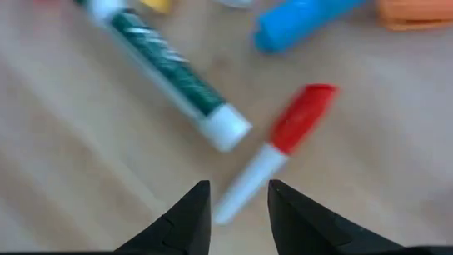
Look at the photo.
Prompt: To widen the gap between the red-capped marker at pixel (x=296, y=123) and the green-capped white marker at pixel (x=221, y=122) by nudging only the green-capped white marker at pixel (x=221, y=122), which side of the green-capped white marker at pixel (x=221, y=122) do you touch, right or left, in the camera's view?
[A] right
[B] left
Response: A

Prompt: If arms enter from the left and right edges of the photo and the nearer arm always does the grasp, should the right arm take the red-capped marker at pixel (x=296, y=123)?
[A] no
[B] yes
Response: B

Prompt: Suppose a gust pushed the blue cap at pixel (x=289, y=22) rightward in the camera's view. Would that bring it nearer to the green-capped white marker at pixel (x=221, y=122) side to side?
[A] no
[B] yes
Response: A

